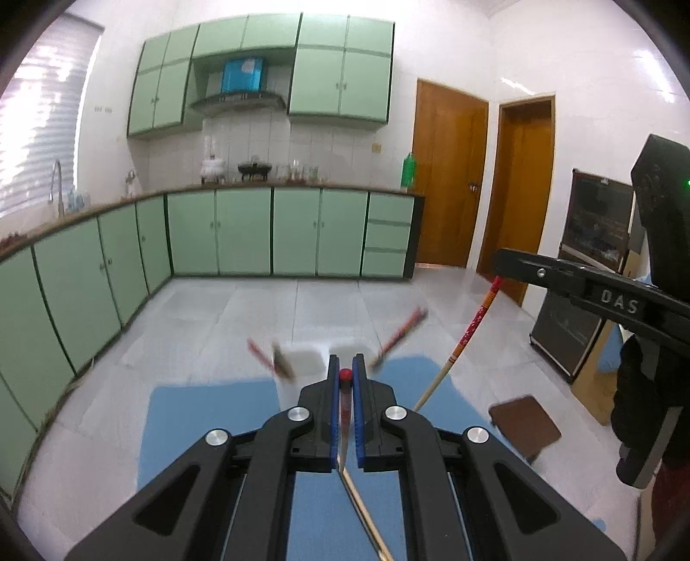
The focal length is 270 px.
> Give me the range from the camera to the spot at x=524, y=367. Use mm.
1282 millimetres
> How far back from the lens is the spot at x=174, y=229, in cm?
181 centimetres
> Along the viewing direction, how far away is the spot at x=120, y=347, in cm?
110 centimetres
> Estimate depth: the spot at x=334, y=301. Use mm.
1881 millimetres
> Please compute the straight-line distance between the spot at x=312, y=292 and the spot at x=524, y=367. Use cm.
156 centimetres
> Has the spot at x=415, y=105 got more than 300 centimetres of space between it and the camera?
no
